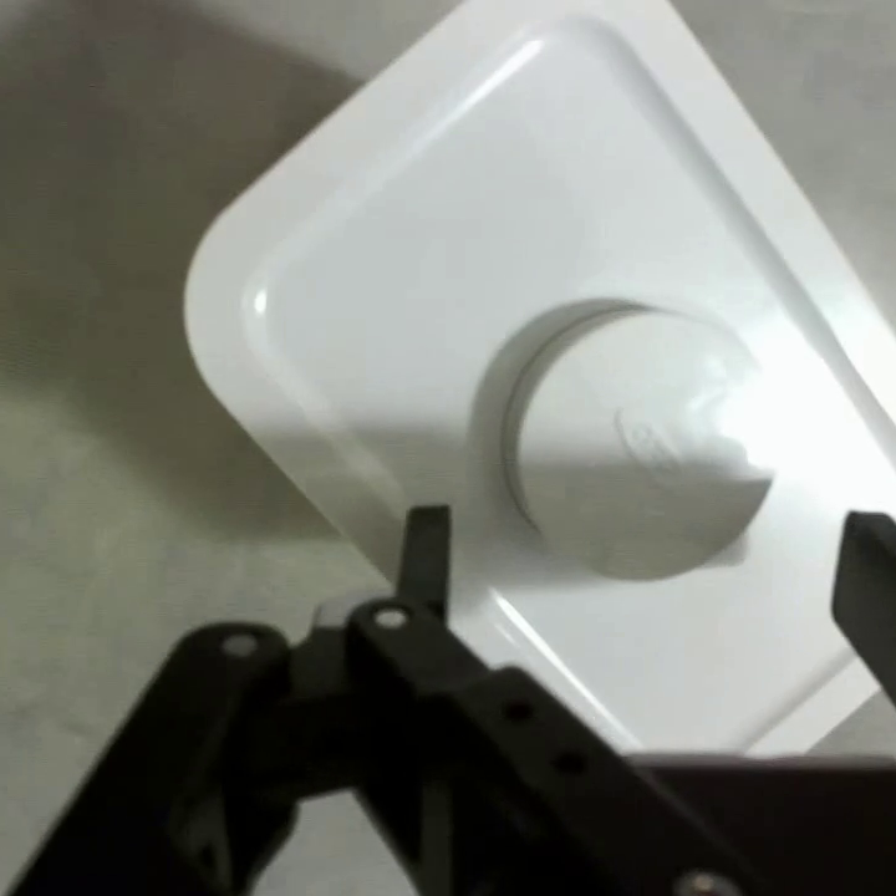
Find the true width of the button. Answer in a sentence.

It's about 4.3 cm across.

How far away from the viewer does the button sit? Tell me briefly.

Roughly 16.3 cm from the viewpoint.

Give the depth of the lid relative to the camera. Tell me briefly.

16.1 cm or so.

